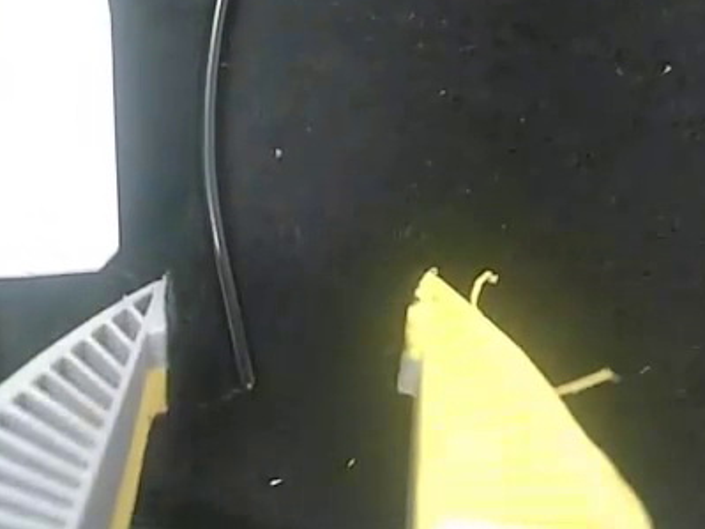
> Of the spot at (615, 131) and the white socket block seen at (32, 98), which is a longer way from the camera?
The spot at (615, 131).
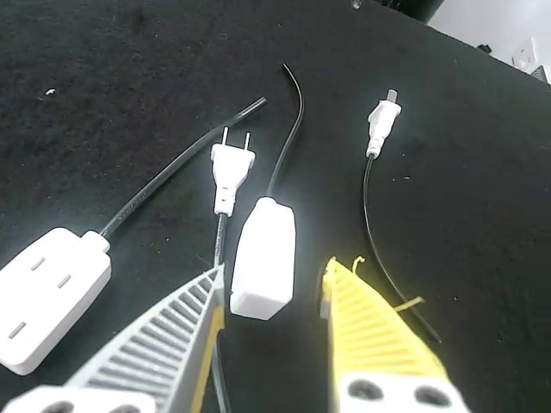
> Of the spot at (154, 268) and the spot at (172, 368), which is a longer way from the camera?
The spot at (154, 268).
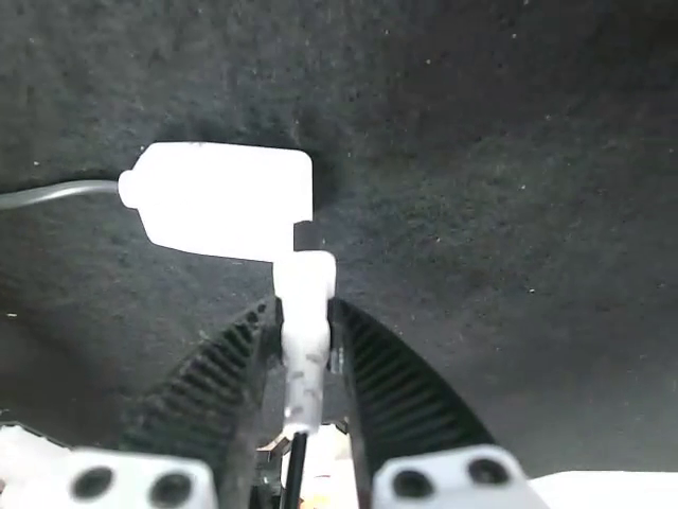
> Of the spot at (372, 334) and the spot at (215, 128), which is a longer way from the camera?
The spot at (215, 128).
